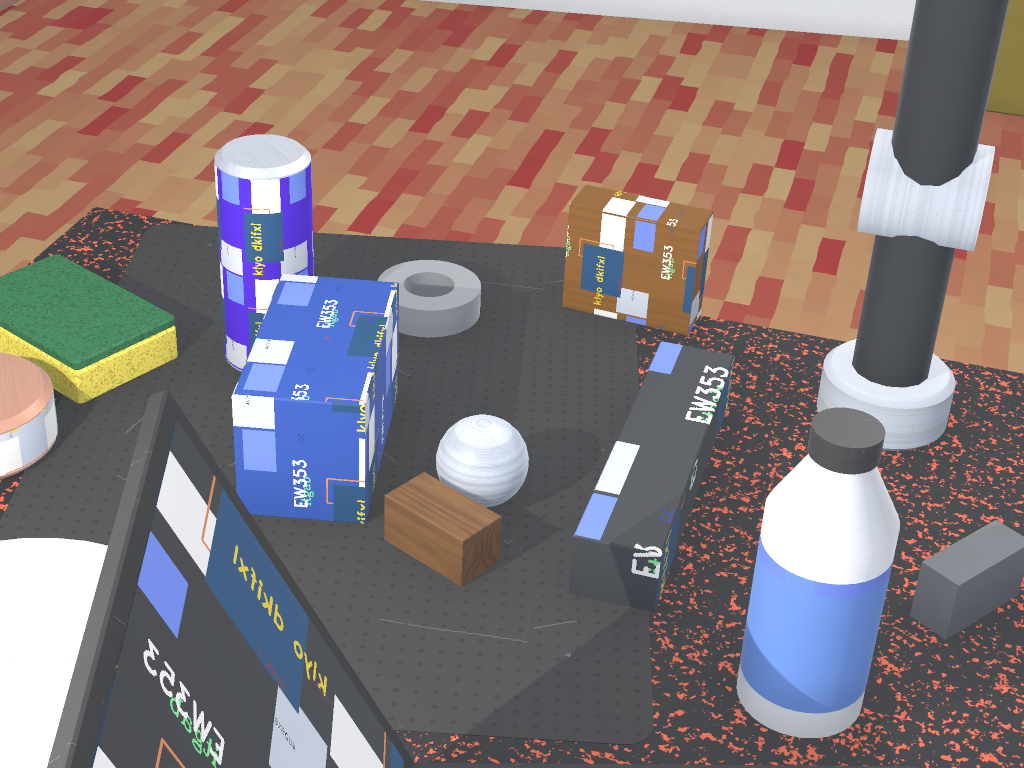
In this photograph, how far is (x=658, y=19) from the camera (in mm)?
3741

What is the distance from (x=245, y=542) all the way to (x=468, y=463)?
0.794 ft

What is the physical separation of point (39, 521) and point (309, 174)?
0.778 feet

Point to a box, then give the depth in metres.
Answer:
[636, 259], 1.010 metres

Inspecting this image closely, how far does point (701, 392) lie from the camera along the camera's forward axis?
90.2 cm

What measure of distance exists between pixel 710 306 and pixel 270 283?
5.810ft

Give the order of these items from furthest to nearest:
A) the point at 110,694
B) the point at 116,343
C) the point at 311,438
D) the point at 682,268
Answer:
the point at 682,268 > the point at 116,343 > the point at 311,438 > the point at 110,694

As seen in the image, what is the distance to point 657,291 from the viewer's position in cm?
101.6

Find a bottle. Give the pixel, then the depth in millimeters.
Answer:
(820,582), 686 millimeters

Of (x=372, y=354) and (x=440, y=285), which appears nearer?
(x=372, y=354)

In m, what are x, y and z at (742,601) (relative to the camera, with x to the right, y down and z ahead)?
(0.113, 0.107, 0.811)

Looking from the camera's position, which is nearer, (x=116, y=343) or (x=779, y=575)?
(x=779, y=575)

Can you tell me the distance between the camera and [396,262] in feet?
3.570

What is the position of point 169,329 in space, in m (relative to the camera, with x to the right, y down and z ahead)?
(-0.199, -0.032, 0.960)

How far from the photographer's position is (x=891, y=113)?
3341mm

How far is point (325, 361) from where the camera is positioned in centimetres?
84.1

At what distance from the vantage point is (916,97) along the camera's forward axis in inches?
32.39

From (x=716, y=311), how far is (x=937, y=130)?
1.798 m

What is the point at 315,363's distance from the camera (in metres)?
0.839
